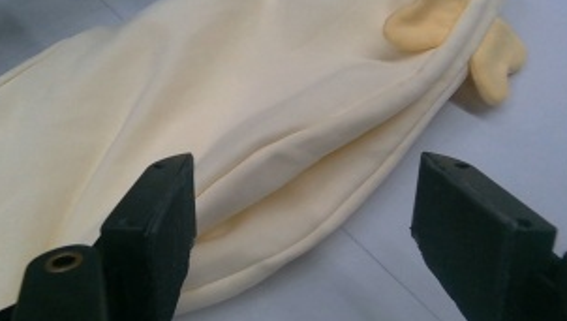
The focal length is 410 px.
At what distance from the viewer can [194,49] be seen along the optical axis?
8.08 inches

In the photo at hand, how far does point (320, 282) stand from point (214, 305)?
0.134 ft

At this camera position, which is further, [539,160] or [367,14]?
[367,14]

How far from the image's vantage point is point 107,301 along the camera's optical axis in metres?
0.058

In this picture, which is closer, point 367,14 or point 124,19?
point 367,14

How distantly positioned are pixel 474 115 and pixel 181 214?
0.157 metres

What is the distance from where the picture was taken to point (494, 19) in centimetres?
18.9

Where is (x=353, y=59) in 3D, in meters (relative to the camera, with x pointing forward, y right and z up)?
(0.189, 0.032, 0.047)

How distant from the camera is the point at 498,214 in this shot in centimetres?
7.3

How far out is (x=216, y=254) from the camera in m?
0.153

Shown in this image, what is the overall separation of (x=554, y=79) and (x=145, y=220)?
0.683 feet

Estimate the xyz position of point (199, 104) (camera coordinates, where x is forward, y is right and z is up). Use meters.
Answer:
(0.193, -0.040, 0.027)

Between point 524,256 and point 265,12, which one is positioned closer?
point 524,256

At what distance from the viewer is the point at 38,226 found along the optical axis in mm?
165

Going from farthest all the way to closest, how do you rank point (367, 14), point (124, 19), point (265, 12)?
point (124, 19)
point (265, 12)
point (367, 14)

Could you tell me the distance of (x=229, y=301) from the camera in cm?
15.5

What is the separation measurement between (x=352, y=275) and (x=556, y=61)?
0.153 meters

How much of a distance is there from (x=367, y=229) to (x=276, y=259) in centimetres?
3.9

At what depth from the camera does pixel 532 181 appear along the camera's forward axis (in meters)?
0.171

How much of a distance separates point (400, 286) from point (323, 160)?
57 millimetres

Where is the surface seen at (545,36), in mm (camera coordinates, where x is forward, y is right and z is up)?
(218, 137, 65)

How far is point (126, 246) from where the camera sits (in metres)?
0.067

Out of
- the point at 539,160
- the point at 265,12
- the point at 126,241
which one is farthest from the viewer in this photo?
the point at 265,12
